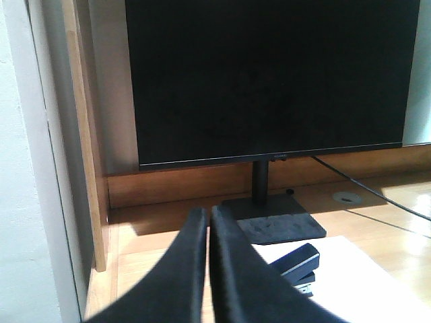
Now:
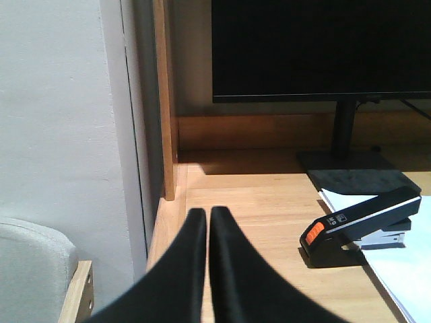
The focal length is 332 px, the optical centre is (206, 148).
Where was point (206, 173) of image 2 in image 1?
[138, 234]
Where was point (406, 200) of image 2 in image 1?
[309, 255]
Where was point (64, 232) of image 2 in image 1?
out of view
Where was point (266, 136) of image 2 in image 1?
[194, 186]
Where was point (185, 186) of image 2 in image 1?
[117, 251]
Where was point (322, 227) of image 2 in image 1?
hidden
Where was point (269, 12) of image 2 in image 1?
[185, 88]
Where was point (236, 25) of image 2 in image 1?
[156, 99]
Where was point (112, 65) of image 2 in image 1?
[34, 150]
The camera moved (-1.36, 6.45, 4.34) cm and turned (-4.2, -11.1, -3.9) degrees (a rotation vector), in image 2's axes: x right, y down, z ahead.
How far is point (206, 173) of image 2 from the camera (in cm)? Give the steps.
Same point in image 1: (138, 234)
Lens distortion: small
With the camera's turn undone = (138, 234) rotated by (4.2, 11.1, 3.9) degrees = (199, 204)
Parallax in y = 204 - 173 = 31 px
Pixels from centre = 204 - 148 = 56 px
Depth = (focal length * move down - pixels from centre * move ahead) / parallax = (332 * 6.45 - 56 * 4.34) / 31 = (2141.4 - 243.04) / 31 = 1898.36 / 31 = 61.2 cm
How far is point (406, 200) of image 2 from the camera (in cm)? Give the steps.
Same point in image 1: (309, 255)
Lens distortion: small
With the camera's turn undone = (309, 255) rotated by (4.2, 11.1, 3.9) degrees = (374, 246)
Parallax in y = 246 - 200 = 46 px
Pixels from centre = 246 - 148 = 98 px
Depth = (focal length * move down - pixels from centre * move ahead) / parallax = (332 * 6.45 - 98 * 4.34) / 46 = (2141.4 - 425.32) / 46 = 1716.08 / 46 = 37.3 cm
